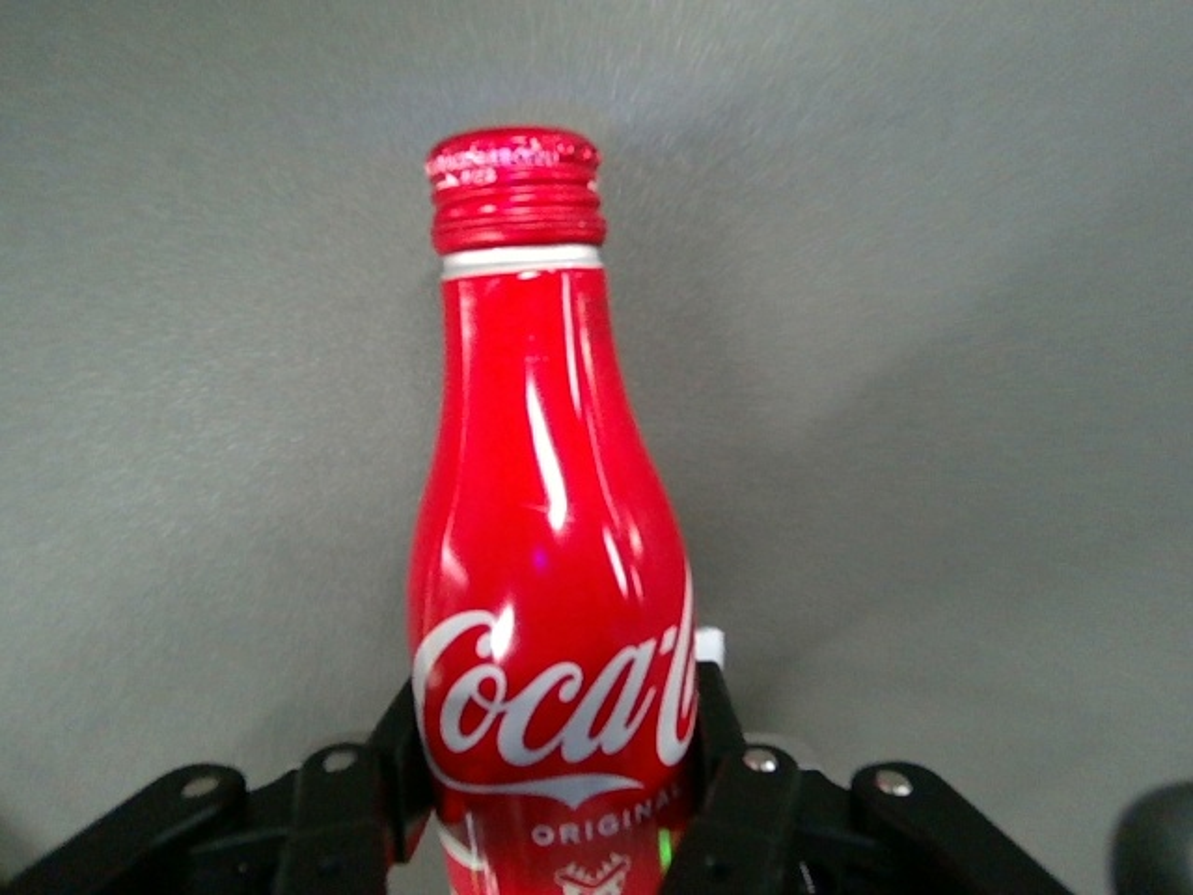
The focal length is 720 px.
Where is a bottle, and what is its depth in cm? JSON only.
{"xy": [548, 616], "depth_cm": 10.8}
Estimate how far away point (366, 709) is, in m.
0.169
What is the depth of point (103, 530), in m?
0.160
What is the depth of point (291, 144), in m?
0.144
